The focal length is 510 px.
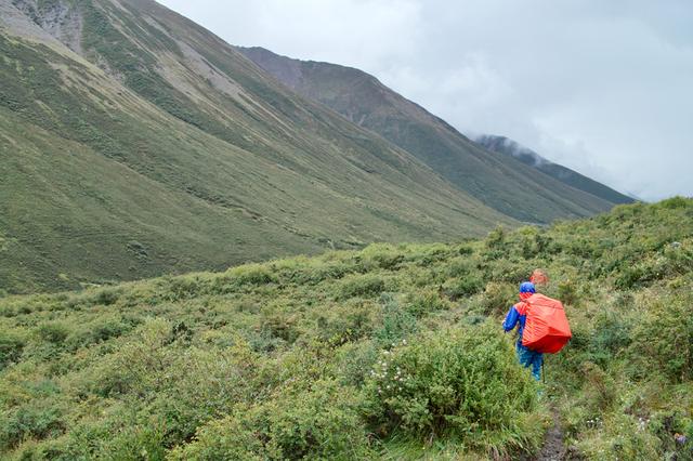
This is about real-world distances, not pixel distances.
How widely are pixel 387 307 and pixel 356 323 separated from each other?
2.97ft

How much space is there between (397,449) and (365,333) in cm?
658

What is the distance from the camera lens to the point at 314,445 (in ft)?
15.8

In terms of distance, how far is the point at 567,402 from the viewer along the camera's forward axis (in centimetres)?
626

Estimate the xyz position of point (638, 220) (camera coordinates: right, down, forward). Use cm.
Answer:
(1323, -47, 2295)

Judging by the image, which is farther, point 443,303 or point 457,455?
point 443,303

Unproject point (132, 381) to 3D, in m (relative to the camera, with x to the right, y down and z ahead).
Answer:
(-3.90, 2.75, 9.23)

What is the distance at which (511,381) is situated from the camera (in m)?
5.62

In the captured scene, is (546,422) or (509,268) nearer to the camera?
(546,422)

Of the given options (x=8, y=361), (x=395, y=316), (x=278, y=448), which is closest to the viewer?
(x=278, y=448)

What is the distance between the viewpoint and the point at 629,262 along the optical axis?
13406mm

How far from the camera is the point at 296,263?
114 feet

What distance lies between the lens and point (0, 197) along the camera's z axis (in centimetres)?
6569

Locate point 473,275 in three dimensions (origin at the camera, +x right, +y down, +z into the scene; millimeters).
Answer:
(4230, 1494, 16828)

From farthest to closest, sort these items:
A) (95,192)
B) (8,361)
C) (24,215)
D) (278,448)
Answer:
1. (95,192)
2. (24,215)
3. (8,361)
4. (278,448)

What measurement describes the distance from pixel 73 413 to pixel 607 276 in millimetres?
12638

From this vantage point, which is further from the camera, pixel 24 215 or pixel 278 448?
pixel 24 215

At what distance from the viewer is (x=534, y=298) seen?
731 centimetres

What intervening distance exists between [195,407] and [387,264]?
74.1 ft

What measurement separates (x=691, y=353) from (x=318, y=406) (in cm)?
439

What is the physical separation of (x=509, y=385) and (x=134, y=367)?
6.42 meters

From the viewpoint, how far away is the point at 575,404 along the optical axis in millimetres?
6230

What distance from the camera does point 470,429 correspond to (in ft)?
16.6
